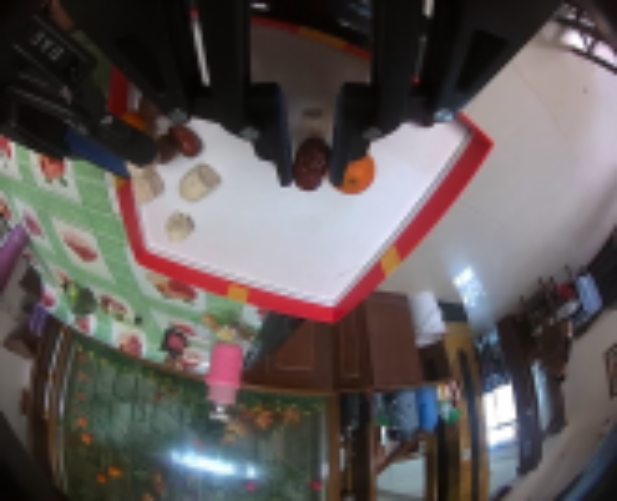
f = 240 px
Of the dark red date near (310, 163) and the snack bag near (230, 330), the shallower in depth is the dark red date.
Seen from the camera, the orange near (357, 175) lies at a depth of 13.8 centimetres.
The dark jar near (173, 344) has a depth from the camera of 44.5 centimetres.
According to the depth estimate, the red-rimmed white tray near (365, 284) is 23.8 centimetres from the camera.
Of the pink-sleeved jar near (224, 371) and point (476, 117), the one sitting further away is point (476, 117).
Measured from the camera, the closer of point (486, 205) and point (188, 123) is point (188, 123).
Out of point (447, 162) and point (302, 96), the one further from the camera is point (447, 162).
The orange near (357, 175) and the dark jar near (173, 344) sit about 54.1 centimetres from each other.
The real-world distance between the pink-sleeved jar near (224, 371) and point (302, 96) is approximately 52.1 centimetres.
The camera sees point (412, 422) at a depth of 102.7 centimetres.
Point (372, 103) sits 6.7 centimetres from the camera.
